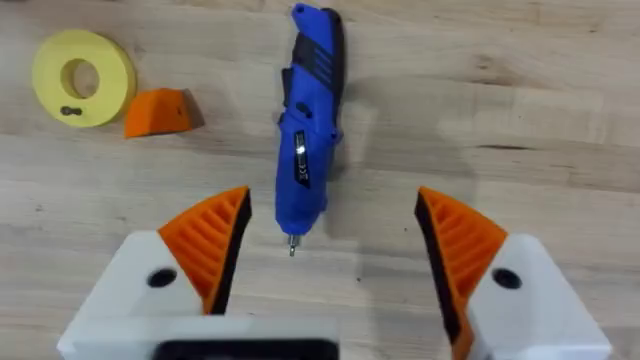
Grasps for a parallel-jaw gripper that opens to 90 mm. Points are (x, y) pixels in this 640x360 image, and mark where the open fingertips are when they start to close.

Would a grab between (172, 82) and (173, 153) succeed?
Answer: No

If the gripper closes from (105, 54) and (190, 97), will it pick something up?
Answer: No

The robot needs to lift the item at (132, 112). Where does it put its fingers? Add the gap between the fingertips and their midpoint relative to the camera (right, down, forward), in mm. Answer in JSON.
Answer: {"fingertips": [[140, 87], [160, 143]], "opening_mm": 47, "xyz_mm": [-143, -49, 301]}

